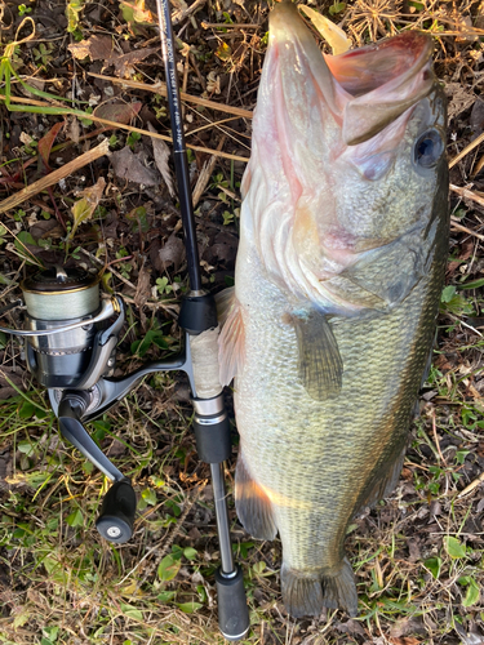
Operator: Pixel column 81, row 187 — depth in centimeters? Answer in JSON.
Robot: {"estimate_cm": 36.9}
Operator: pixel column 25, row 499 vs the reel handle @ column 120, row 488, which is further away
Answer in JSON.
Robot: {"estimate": "pixel column 25, row 499"}
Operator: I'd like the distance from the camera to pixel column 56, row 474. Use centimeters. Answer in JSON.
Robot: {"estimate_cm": 40.9}
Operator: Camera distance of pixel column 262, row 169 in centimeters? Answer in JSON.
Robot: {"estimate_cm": 27.1}
